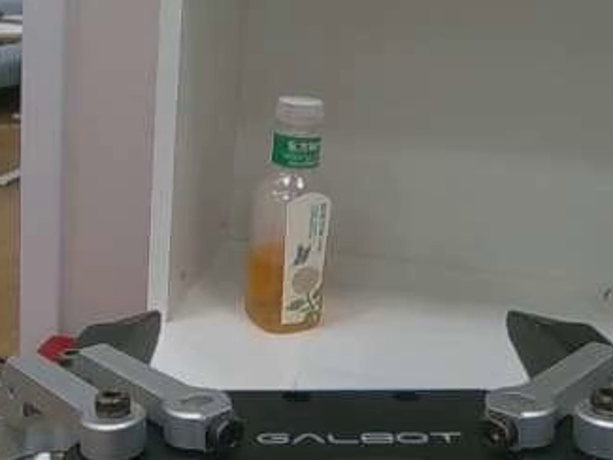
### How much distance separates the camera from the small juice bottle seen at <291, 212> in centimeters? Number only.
62.2

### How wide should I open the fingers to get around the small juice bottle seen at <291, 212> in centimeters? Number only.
6.9

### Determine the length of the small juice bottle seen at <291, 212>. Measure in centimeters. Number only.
20.6

